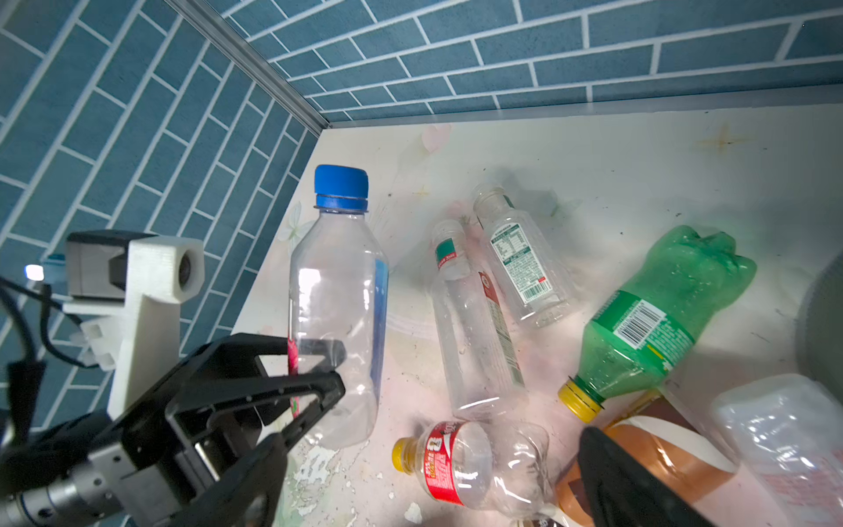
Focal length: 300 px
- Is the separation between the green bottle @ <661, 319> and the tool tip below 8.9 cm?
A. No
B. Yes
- A. No
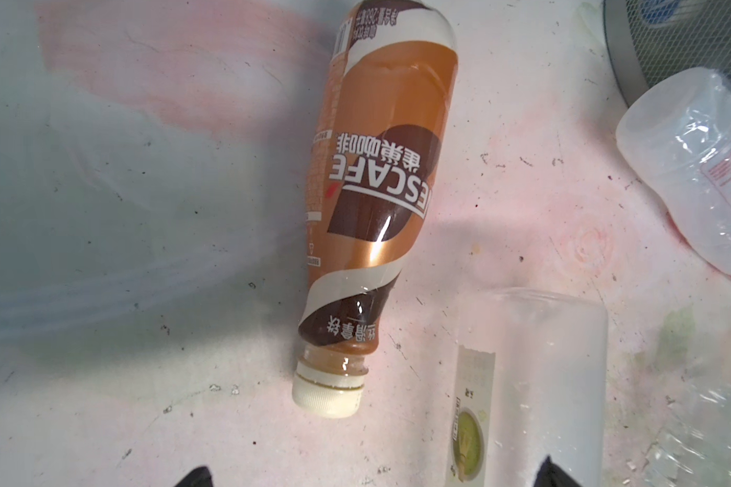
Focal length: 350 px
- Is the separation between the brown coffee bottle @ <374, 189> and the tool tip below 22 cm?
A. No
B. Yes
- B. Yes
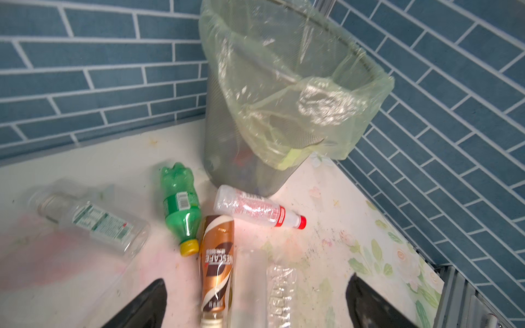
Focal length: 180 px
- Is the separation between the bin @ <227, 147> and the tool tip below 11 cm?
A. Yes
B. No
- B. No
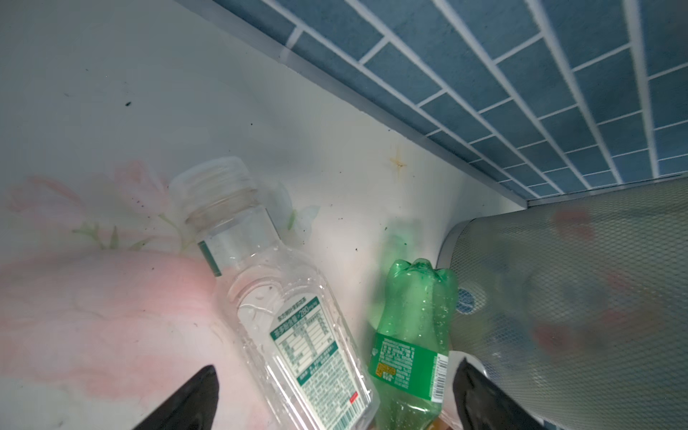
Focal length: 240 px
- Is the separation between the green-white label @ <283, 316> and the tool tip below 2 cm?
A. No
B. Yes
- A. No
